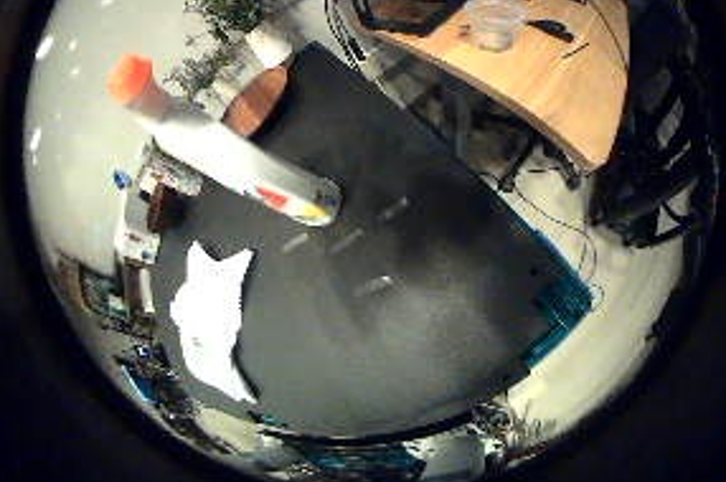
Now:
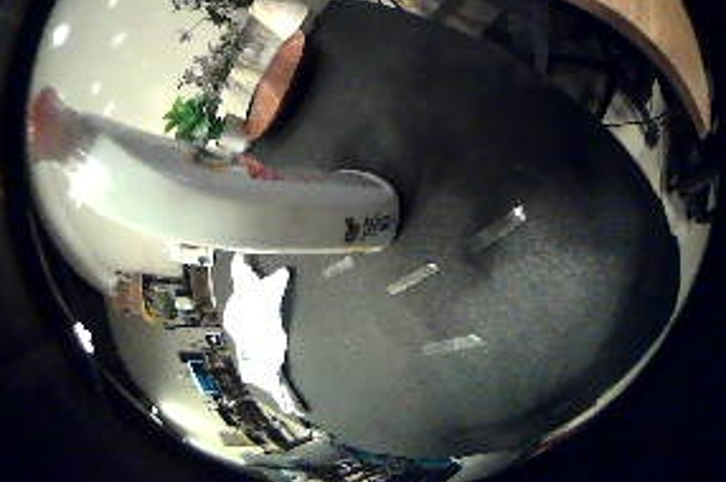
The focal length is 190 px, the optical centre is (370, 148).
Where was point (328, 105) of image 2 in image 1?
[299, 132]
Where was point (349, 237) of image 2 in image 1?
[317, 200]
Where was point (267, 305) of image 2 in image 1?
[227, 286]
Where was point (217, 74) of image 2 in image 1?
[199, 80]
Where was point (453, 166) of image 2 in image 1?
[374, 179]
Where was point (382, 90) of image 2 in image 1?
[339, 130]
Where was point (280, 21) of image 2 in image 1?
[267, 53]
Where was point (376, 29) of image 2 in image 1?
[342, 86]
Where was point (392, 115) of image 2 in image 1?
[343, 147]
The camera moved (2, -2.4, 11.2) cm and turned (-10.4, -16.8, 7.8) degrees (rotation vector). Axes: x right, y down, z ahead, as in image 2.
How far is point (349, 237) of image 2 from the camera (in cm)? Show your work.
Same point in image 1: (317, 200)
Lens distortion: small
With the camera's turn undone = (317, 200) rotated by (10.4, 16.8, -7.8) degrees = (380, 166)
Shift in y = 166 - 237 = -71 px
Pixels from centre = 166 - 148 = 18 px
Depth = (focal length × move down - pixels from centre × move ahead) / shift = (190 × (-2.4) - 18 × 11.2) / (-71) = (-456 - 201.6) / (-71) = -657.6 / (-71) = 9.3 cm
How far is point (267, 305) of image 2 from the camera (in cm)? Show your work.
Same point in image 1: (227, 286)
Lens distortion: too large to triangulate
Depth ≈ 20.4 cm
